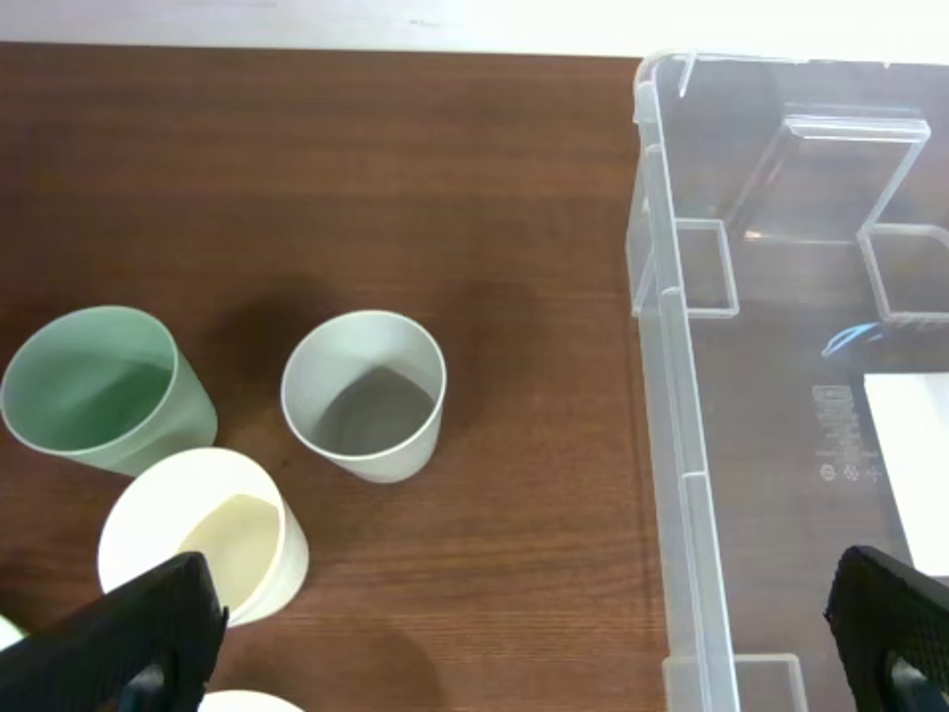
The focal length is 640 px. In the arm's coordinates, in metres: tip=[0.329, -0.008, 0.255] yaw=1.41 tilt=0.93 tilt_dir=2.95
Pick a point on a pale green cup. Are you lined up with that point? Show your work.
Pale green cup: pixel (105, 404)
Going straight down, the gripper lands at: (503, 656)
Error right in the image ~ -0.227 m
Error up in the image ~ 0.122 m
Image right, in the arm's axes = (cos(yaw), sin(yaw)) = (cos(1.41), sin(1.41)) = (0.160, 0.987)
Image up, in the arm's axes = (-sin(yaw), cos(yaw)) = (-0.987, 0.160)
Move = error right * image right + error up * image up = -0.227 * (0.160, 0.987) + 0.122 * (-0.987, 0.160) = (-0.157, -0.205) m
Target = tip + move = (0.329, -0.008) + (-0.157, -0.205) = (0.172, -0.213) m
Length of the move = sqrt((-0.157)**2 + (-0.205)**2) = 0.258 m
Lined up (within 0.02 m)? 0.258 >= 0.02, so no
